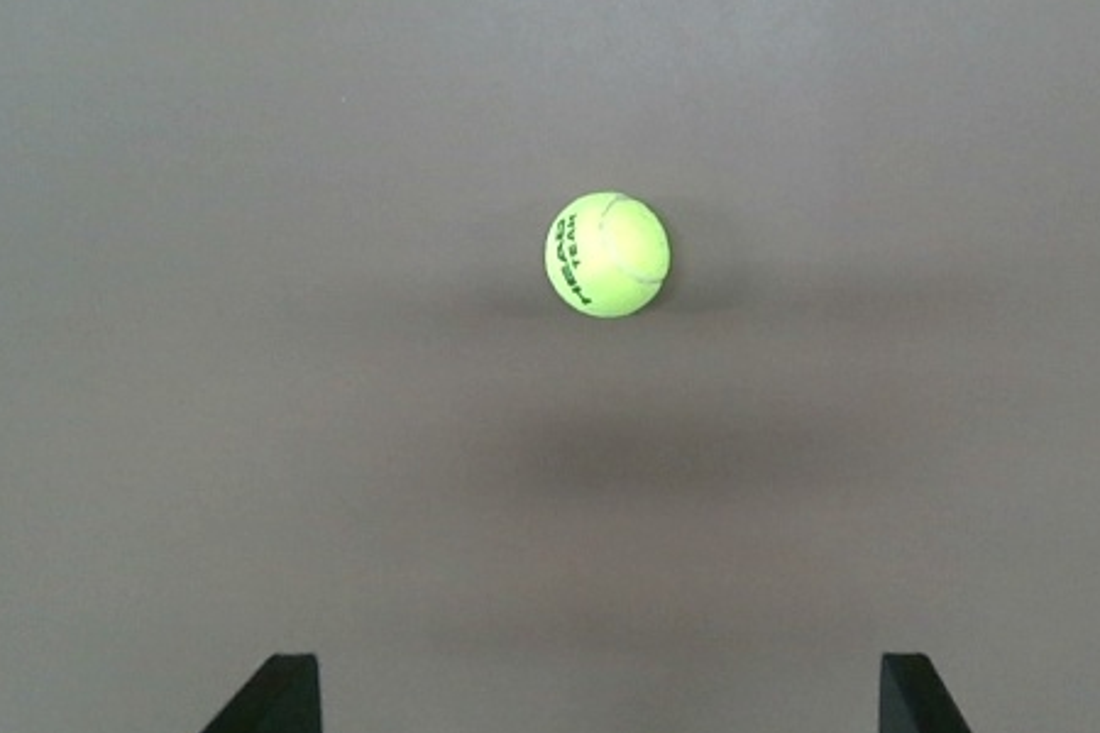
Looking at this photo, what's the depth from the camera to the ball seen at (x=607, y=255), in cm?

The ball seen at (x=607, y=255) sits about 48.5 cm away.

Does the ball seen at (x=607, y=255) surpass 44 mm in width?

Yes

